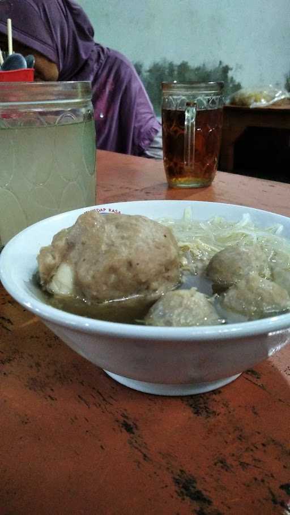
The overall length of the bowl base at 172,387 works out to 7.9 centimeters.
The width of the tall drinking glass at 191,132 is 6.6 centimeters.
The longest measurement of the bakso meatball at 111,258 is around 8.7 centimeters.
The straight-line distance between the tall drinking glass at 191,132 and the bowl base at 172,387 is 40.4 centimeters.
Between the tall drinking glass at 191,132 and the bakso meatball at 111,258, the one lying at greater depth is the tall drinking glass.
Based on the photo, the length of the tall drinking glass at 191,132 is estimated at 11.9 centimeters.
